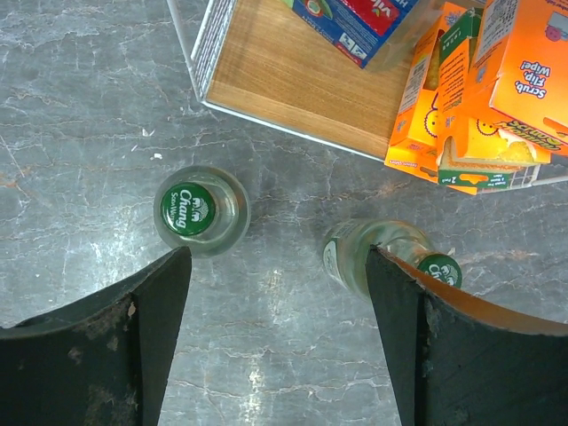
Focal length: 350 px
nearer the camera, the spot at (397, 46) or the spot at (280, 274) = The spot at (397, 46)
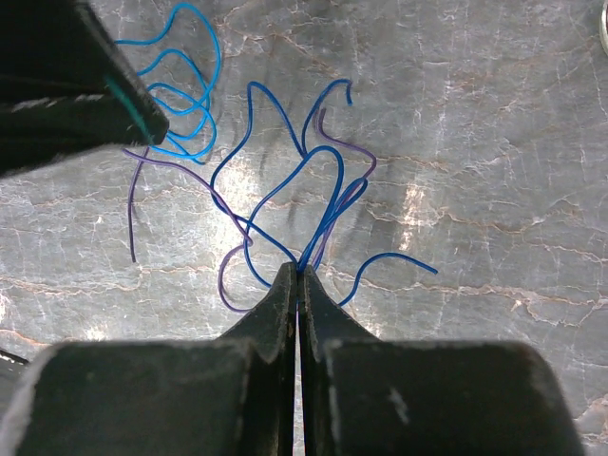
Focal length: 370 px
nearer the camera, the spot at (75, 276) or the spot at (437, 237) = The spot at (437, 237)
